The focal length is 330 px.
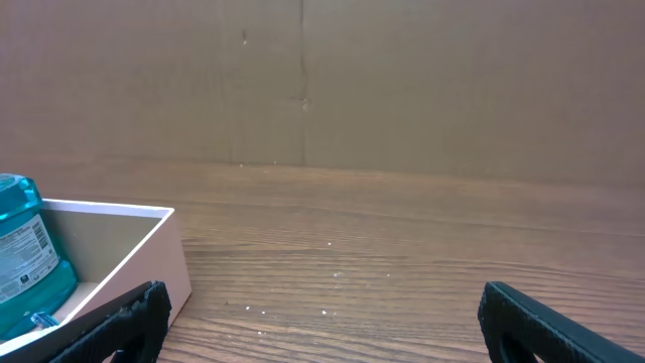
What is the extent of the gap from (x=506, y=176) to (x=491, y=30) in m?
0.257

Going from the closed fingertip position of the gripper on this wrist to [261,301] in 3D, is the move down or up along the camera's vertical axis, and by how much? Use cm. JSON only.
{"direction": "down", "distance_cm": 8.9}

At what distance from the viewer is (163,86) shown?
1.963 feet

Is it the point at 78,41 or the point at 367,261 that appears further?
the point at 78,41

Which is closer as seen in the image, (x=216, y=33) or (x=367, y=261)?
(x=367, y=261)

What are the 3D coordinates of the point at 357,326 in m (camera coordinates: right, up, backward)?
(0.035, -0.137, -0.307)

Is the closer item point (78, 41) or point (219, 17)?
point (219, 17)

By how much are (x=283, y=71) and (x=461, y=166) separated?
1.188 ft

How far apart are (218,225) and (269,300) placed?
163mm

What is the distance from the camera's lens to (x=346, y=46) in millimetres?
533

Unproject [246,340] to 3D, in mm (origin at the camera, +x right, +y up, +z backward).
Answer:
(-66, -144, -292)

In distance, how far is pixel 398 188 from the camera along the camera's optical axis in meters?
0.562

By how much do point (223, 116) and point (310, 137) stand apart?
0.554 feet

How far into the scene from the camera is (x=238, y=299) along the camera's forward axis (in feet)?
1.099

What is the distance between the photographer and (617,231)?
0.449 metres

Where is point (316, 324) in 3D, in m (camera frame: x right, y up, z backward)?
(-0.003, -0.136, -0.309)

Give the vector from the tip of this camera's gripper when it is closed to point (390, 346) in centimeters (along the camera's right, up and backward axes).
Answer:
(6.3, -11.3, -19.4)

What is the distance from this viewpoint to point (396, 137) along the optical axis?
0.589 m

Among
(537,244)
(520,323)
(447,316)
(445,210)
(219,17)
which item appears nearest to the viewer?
(520,323)

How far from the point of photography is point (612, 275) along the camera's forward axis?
37.1 centimetres

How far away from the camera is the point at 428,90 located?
546 millimetres

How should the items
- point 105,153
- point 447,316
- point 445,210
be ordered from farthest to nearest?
point 105,153 → point 445,210 → point 447,316

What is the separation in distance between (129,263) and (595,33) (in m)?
0.663

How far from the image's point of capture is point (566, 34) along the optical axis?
48.8 centimetres

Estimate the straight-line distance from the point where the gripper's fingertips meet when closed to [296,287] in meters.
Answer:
0.269

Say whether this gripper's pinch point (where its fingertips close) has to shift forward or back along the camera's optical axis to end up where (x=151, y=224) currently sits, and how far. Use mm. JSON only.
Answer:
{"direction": "forward", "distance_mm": 209}

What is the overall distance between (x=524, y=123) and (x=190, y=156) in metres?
0.618
